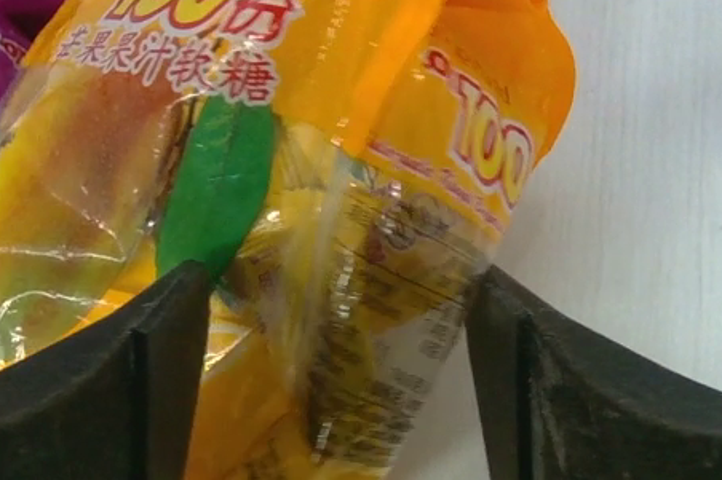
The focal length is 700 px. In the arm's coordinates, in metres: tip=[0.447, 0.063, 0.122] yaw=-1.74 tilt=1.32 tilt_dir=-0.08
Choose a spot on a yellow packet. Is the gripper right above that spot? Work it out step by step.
Yellow packet: at (318, 56)
Where the gripper would land: (336, 275)
Gap right in the image: about 0.010 m (as if seen from straight overhead; perspective puts the point's pixel left of the landing spot)
Gap up in the image: about 0.029 m
Image right, in the arm's axes = (cos(yaw), sin(yaw)) = (cos(-1.74), sin(-1.74)) = (-0.168, -0.986)
Image up, in the arm's axes = (-sin(yaw), cos(yaw)) = (0.986, -0.168)
Move = gap right * image right + gap up * image up = 0.010 * (-0.168, -0.986) + 0.029 * (0.986, -0.168) = (0.027, -0.015) m
Target = tip + move = (0.447, 0.063) + (0.027, -0.015) = (0.474, 0.048) m
Distance to move = sqrt(0.027^2 + (-0.015)^2) = 0.031 m
Lined up (within 0.02 m)? 0.031 >= 0.02, so no
